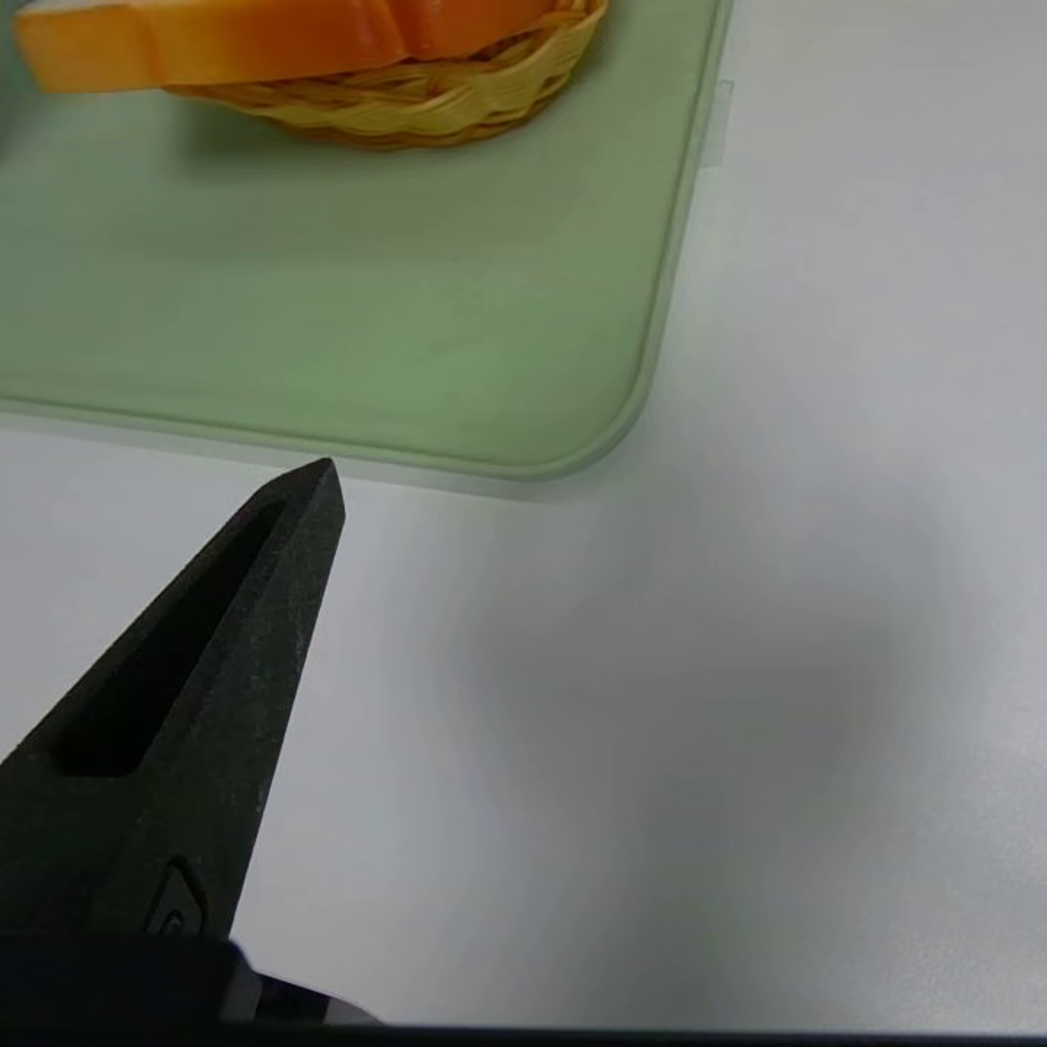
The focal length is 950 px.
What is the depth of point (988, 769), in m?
0.223
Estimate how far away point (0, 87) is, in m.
0.367
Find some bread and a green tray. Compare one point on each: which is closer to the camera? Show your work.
Bread: pixel (102, 45), depth: about 23.9 cm
Green tray: pixel (121, 259), depth: about 32.8 cm
Compare the depths: 23.9 < 32.8
Closer to the camera: bread
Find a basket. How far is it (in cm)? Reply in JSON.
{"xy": [457, 99], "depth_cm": 26.3}
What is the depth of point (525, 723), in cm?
25.3
